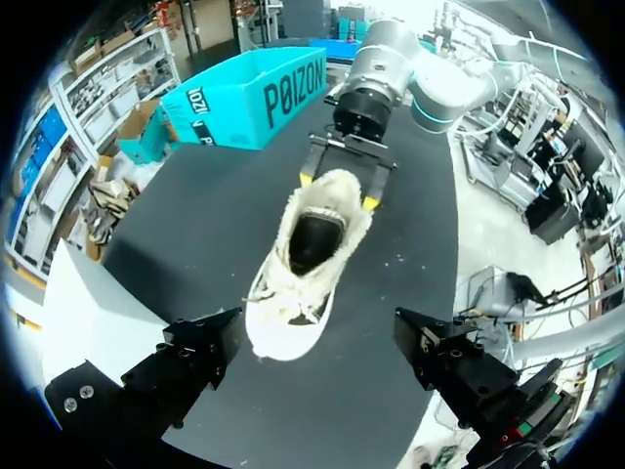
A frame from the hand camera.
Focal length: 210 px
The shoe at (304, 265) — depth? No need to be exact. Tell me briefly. The distance between the lens and the shoe at (304, 265) is 0.21 m.
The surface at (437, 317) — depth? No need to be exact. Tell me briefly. The distance between the lens and the surface at (437, 317) is 0.24 m.
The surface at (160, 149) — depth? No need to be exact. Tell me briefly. The distance between the lens and the surface at (160, 149) is 1.20 m.
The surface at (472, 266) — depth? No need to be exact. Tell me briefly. The distance between the lens and the surface at (472, 266) is 1.03 m.
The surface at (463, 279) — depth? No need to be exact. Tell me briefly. The distance between the lens and the surface at (463, 279) is 0.90 m.
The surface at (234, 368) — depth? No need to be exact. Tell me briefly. The distance between the lens and the surface at (234, 368) is 0.21 m.
